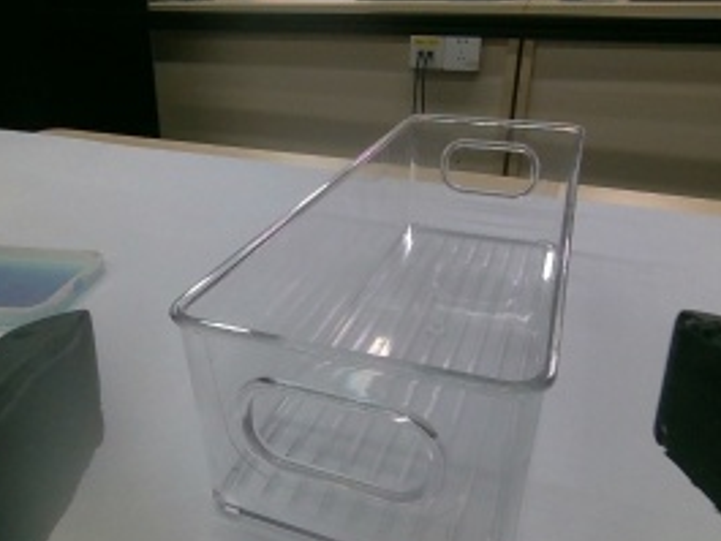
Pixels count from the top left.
> Can you tell me whether the wall socket seen at (444, 53) or the spot at (344, 501) is closer to the camera? Answer in a sentence.
In this photo, of the wall socket seen at (444, 53) and the spot at (344, 501), the one closer to the camera is the spot at (344, 501).
> Can you tell me whether the spot at (159, 254) or the spot at (591, 140) is closer to the camera? Answer in a sentence.
In this photo, of the spot at (159, 254) and the spot at (591, 140), the one closer to the camera is the spot at (159, 254).
> Can you tell me whether the spot at (235, 205) or the spot at (559, 267) is closer to the camera? Answer in a sentence.
In this photo, of the spot at (235, 205) and the spot at (559, 267), the one closer to the camera is the spot at (559, 267).
> Where along the depth axis is the spot at (246, 221), counting from the camera? Answer in a sentence.
From the lens, the spot at (246, 221) is about 40.8 centimeters away.
> what is distance between the spot at (344, 501) and the spot at (267, 207)
Answer in a sentence.
The spot at (344, 501) and the spot at (267, 207) are 28.9 centimeters apart.
